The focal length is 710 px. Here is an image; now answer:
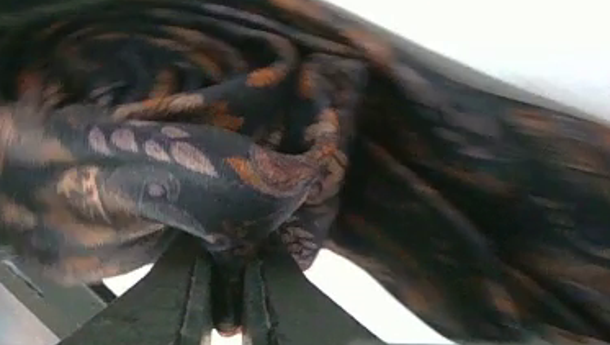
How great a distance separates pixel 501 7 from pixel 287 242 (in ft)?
0.172

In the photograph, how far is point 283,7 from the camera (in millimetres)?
129

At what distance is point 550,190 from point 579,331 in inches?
1.14

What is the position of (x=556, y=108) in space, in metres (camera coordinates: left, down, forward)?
(-0.038, -0.010, 0.112)

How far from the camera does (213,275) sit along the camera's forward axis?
118 millimetres

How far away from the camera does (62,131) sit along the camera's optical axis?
12.1cm

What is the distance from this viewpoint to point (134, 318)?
90mm

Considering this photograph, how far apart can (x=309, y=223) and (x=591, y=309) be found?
0.051 metres

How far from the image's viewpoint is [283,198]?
0.110m

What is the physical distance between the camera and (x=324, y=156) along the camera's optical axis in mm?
120

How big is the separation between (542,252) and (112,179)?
7.5cm

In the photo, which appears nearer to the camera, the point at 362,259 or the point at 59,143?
the point at 59,143

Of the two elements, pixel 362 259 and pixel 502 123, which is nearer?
pixel 502 123

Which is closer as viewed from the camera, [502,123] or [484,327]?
[502,123]

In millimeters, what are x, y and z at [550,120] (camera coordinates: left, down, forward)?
(-37, -8, 112)

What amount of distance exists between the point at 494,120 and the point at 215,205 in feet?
0.155

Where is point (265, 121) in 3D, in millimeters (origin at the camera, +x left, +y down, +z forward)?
(7, -9, 124)

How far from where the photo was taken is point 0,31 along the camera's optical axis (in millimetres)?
138

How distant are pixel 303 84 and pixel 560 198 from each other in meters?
0.047

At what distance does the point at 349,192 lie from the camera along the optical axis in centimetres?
14.3

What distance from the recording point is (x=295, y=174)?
0.366 ft
